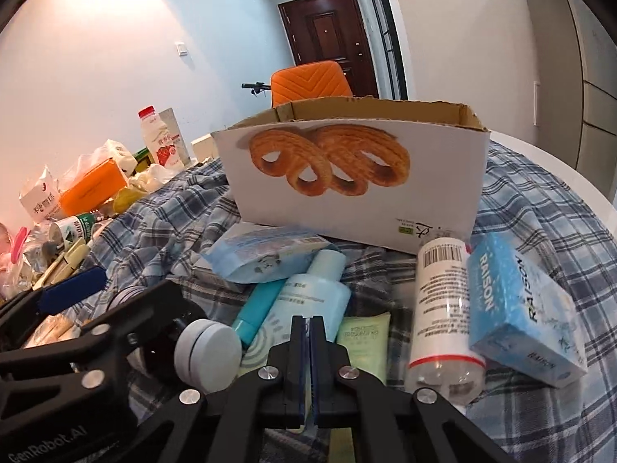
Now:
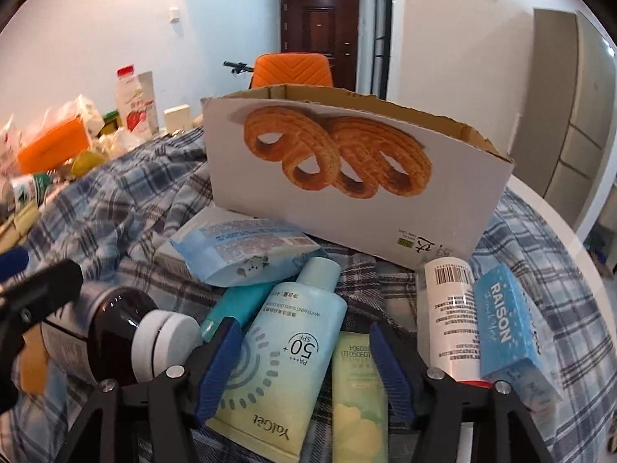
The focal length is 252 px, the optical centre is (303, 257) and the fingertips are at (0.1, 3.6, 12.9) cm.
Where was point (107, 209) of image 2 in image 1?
[151, 237]
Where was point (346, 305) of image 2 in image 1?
[350, 291]
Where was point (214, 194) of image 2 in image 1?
[240, 212]
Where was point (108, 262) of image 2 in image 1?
[153, 279]
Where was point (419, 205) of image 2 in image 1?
[408, 192]
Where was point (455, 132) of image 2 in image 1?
[451, 114]
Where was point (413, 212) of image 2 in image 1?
[404, 200]
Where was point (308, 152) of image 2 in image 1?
[304, 163]
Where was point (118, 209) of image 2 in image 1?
[160, 235]
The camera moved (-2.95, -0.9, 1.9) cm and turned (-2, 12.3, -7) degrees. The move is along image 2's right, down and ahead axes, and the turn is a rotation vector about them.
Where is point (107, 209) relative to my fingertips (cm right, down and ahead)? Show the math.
In image 1: (151, 237)
Lens distortion: too large to triangulate
Estimated depth ≈ 19.6 cm
Right of the camera ≈ -19.9 cm
Down from the camera ≈ -5.0 cm
From the fingertips = (right, down, depth) - fingertips = (-19.9, -5.0, 19.6) - (0.1, 3.6, 12.9) = (-20.0, -8.6, 6.7) cm
Is that point where the fingertips would close? no
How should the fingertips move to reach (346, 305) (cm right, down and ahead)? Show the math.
In image 1: (350, 291)
Lens distortion: small
Corrected for the turn = (350, 291) rotated by (2, -12.3, 7) degrees = (292, 284)
Parallax in x = 292 - 346 = -54 px
Pixels from centre = 292 - 303 = -11 px
Depth = (focal length * move right - pixels from centre * move ahead) / parallax = (252 * (-2.95) - (-11) * 1.9) / (-54) = (-743.4 - (-20.9)) / (-54) = -722.5 / (-54) = 13.4 cm
Right of the camera = (x - centre x) * depth / focal length = (346 - 303) * 13.4 / 252 = 2.3 cm
Down from the camera = (y - centre y) * depth / focal length = (305 - 257) * 13.4 / 252 = 2.6 cm
From the fingertips = (right, down, depth) - fingertips = (2.3, 2.6, 13.4) - (0.1, 3.6, 12.9) = (2.2, -1.0, 0.5) cm
Is that point where the fingertips would close? maybe
